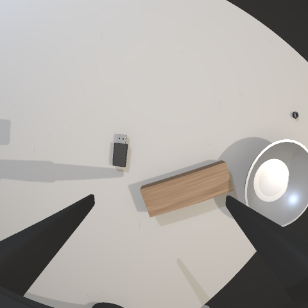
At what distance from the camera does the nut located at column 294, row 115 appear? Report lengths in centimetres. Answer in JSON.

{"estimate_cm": 23.2}

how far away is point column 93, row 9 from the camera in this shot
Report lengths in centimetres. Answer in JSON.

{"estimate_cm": 24.4}

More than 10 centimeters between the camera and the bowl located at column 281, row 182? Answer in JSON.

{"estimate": true}

